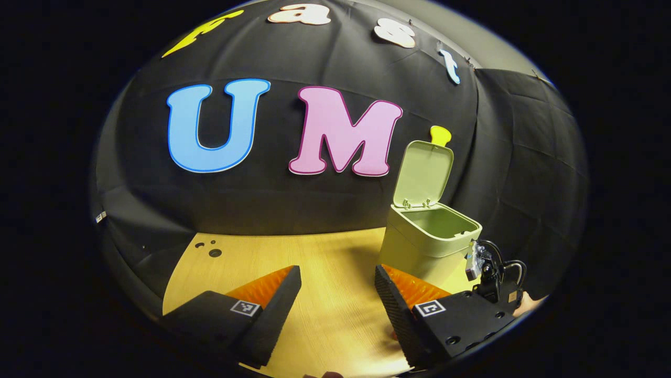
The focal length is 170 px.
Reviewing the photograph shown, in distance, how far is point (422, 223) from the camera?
480mm

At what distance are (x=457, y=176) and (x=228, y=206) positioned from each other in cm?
110.9

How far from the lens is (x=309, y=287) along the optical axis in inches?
16.61

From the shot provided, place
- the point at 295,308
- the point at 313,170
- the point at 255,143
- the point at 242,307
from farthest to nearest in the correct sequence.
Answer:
1. the point at 313,170
2. the point at 255,143
3. the point at 295,308
4. the point at 242,307

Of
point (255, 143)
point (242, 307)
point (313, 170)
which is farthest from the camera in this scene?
point (313, 170)

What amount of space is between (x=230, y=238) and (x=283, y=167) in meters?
0.420

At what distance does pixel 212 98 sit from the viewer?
11.62 inches

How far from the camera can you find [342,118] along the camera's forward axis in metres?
0.462

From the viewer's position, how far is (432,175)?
1.371 ft

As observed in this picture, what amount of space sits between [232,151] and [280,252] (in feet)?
1.383

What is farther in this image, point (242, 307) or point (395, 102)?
point (395, 102)

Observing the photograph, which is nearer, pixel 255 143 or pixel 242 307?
pixel 242 307

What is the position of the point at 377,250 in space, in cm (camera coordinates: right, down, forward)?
(16.7, 25.7, 63.3)

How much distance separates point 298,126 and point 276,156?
4.72 inches

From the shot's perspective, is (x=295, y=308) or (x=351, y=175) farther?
(x=351, y=175)

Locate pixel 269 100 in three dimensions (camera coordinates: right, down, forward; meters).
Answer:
(-0.185, -0.299, 0.373)

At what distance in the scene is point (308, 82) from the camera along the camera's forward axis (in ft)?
1.246

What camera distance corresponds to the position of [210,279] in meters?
0.353

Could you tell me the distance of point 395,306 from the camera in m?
0.079

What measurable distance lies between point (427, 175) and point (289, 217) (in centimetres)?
48.0

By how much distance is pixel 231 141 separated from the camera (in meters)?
0.383

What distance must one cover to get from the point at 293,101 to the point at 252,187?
1.057 ft

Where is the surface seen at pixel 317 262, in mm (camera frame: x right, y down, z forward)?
(-64, 268, 539)
